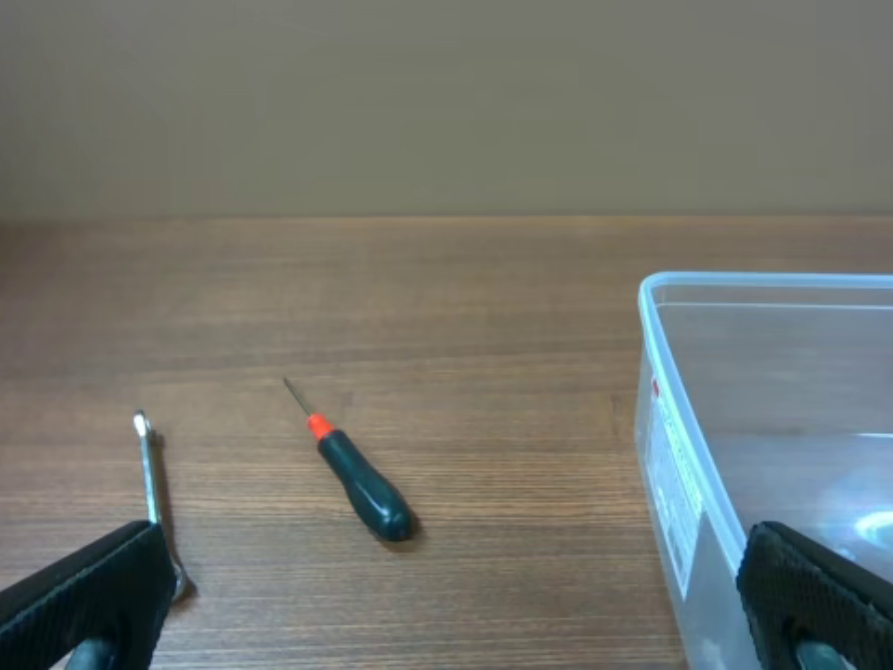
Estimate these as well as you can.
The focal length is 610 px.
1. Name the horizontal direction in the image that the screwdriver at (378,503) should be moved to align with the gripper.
Right.
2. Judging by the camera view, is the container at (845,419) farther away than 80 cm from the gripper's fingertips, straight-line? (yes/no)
No.
